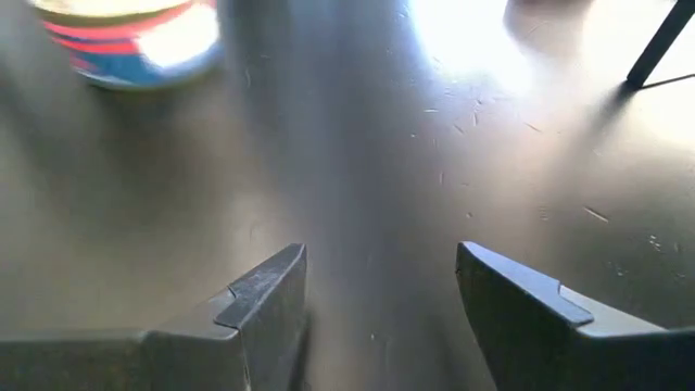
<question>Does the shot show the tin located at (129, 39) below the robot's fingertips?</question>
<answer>No</answer>
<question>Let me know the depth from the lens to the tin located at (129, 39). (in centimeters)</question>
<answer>Roughly 17.8 cm</answer>
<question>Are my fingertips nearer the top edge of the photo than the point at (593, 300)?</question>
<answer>Yes</answer>
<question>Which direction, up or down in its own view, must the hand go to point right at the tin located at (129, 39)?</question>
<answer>Up</answer>
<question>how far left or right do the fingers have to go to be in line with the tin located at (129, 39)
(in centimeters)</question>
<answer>12.4 cm to the left</answer>
